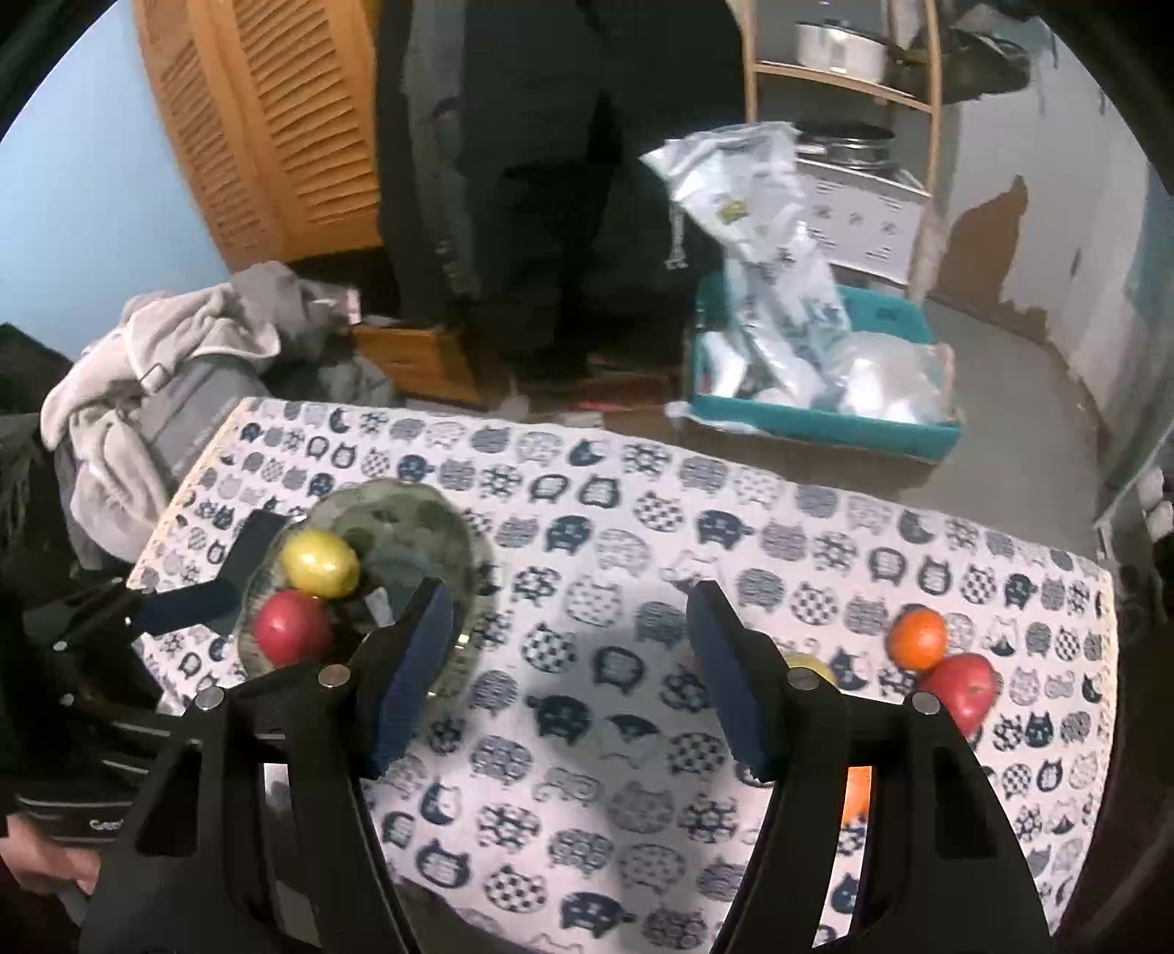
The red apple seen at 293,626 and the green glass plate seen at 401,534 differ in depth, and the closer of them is the red apple.
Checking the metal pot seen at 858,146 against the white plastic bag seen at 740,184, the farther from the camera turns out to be the metal pot.
